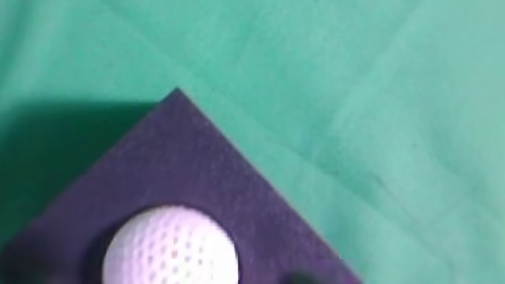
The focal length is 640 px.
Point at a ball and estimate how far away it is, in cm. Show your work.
Pixel: (171, 274)
Edge pixels: (101, 275), (238, 275)
Span in pixels = 238 − 101 = 137 px
Actual span ≈ 4.0 cm
Depth = focal length × actual span ÷ span in pixels = 640 × 4.0 ÷ 137 = 18.7 cm
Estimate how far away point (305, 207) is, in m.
0.270
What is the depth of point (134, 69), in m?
0.277
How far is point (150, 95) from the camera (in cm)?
27.6
